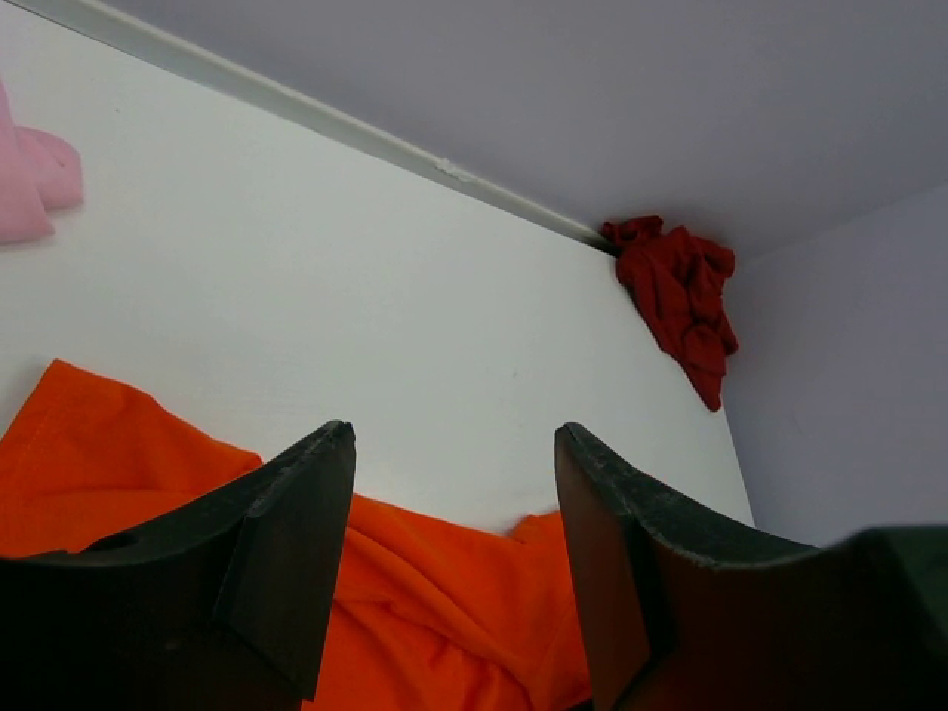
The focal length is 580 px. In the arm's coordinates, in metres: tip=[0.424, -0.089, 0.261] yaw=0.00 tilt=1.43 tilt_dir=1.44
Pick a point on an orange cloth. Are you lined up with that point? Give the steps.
Orange cloth: at (452, 618)
Going straight down, the gripper lands at: (168, 555)
Offset right in the image ≈ 0.193 m
Offset up in the image ≈ -0.023 m
Image right, in the arm's axes = (cos(yaw), sin(yaw)) = (cos(0.00), sin(0.00)) = (1.000, 0.000)
Image up, in the arm's axes = (-sin(yaw), cos(yaw)) = (0.000, 1.000)
Move = offset right × image right + offset up × image up = 0.193 × (1.000, 0.000) + (-0.023) × (0.000, 1.000) = (0.193, -0.023) m
Goal = tip + move = (0.424, -0.089) + (0.193, -0.023) = (0.617, -0.112) m
Length of the move = √(0.193² + (-0.023)²) = 0.194 m
Lined up (within 0.02 m)? 0.194 ≥ 0.02, so no
